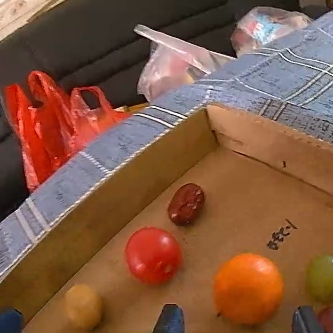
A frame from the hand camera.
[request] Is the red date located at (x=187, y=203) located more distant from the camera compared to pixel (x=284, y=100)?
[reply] no
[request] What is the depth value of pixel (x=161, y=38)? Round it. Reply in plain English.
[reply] 77 centimeters from the camera.
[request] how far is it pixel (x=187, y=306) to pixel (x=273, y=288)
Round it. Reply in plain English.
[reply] It's about 6 centimeters.
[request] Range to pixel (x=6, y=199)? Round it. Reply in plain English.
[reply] Looks like 103 centimeters.
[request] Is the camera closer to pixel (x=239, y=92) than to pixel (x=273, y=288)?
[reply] no
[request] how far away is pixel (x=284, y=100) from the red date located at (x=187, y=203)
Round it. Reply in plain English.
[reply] About 14 centimeters.
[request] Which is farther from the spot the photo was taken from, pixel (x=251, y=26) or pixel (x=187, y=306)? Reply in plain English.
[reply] Pixel (x=251, y=26) is farther.
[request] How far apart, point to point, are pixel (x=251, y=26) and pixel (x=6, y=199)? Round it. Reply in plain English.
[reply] I'd say 92 centimeters.
